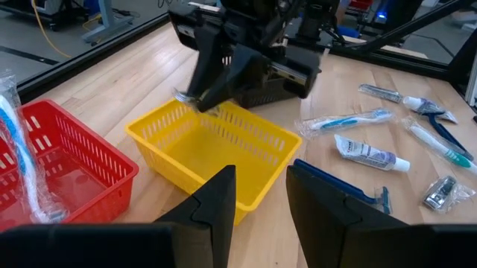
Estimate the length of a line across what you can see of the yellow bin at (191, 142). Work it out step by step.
Physical span: about 11.4 cm
Edge pixels: (179, 186), (234, 104)
Span in the image = sqrt((234 - 179)^2 + (186 - 104)^2) = 99 px
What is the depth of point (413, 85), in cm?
54.2
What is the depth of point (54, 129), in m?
0.264
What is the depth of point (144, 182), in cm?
26.0
